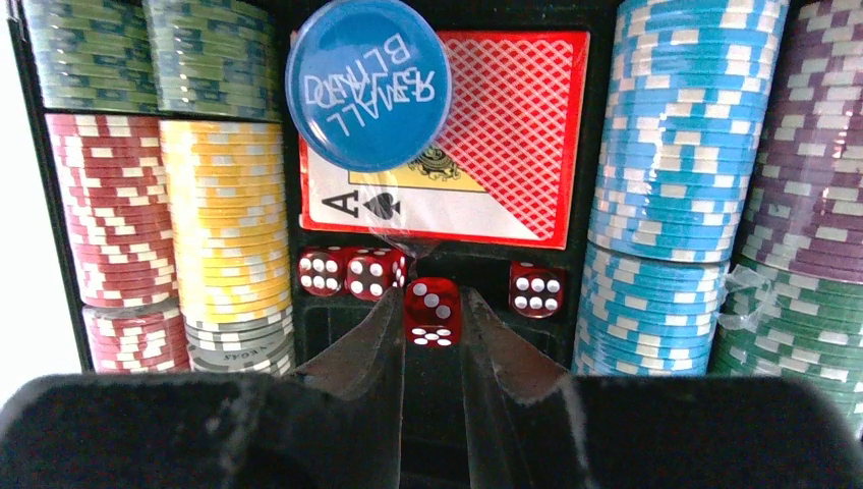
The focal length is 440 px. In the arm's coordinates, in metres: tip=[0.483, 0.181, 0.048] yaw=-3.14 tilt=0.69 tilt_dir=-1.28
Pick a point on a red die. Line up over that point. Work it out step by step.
Red die: pixel (433, 301)
Spot straight below the gripper: (433, 296)
Gap right in the picture ≈ 0.002 m
Gap up in the picture ≈ 0.002 m
Picture right, in the arm's axes = (cos(yaw), sin(yaw)) = (cos(-3.14), sin(-3.14)) = (-1.000, -0.002)
Picture up, in the arm's axes = (-sin(yaw), cos(yaw)) = (0.002, -1.000)
Move = gap right × picture right + gap up × picture up = 0.002 × (-1.000, -0.002) + 0.002 × (0.002, -1.000) = (-0.002, -0.002) m
New position = tip + move = (0.483, 0.181) + (-0.002, -0.002) = (0.481, 0.179) m
Length of the move = √((-0.002)² + (-0.002)²) = 0.003 m
Already lined up (within 0.02 m)? 0.003 < 0.02, so yes
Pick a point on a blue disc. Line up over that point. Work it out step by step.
Blue disc: pixel (366, 71)
Spot straight below the gripper: (433, 296)
Gap right in the picture ≈ -0.018 m
Gap up in the picture ≈ 0.071 m
Picture right, in the arm's axes = (cos(yaw), sin(yaw)) = (cos(-3.14), sin(-3.14)) = (-1.000, -0.002)
Picture up, in the arm's axes = (-sin(yaw), cos(yaw)) = (0.002, -1.000)
Move = gap right × picture right + gap up × picture up = -0.018 × (-1.000, -0.002) + 0.071 × (0.002, -1.000) = (0.018, -0.071) m
New position = tip + move = (0.483, 0.181) + (0.018, -0.071) = (0.501, 0.110) m
Length of the move = √(0.018² + (-0.071)²) = 0.073 m
Already lined up (within 0.02 m)? 0.073 ≥ 0.02, so no
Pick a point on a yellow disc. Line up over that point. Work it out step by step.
Yellow disc: pixel (172, 158)
Spot straight below the gripper: (433, 296)
Gap right in the picture ≈ -0.081 m
Gap up in the picture ≈ 0.046 m
Picture right, in the arm's axes = (cos(yaw), sin(yaw)) = (cos(-3.14), sin(-3.14)) = (-1.000, -0.002)
Picture up, in the arm's axes = (-sin(yaw), cos(yaw)) = (0.002, -1.000)
Move = gap right × picture right + gap up × picture up = -0.081 × (-1.000, -0.002) + 0.046 × (0.002, -1.000) = (0.081, -0.046) m
New position = tip + move = (0.483, 0.181) + (0.081, -0.046) = (0.564, 0.135) m
Length of the move = √(0.081² + (-0.046)²) = 0.093 m
Already lined up (within 0.02 m)? 0.093 ≥ 0.02, so no
